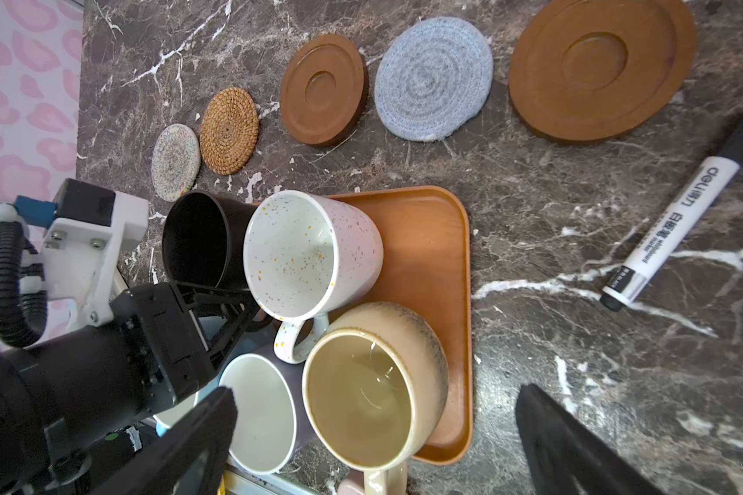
> Assuming x increases rightward, does the glossy black mug near 199,239 have a larger x-coordinate than the image's centre pixel?
No.
> To approach the glossy black mug near 199,239 from its side facing toward the gripper, should you come in from the left or right, in the camera's view?
Right.
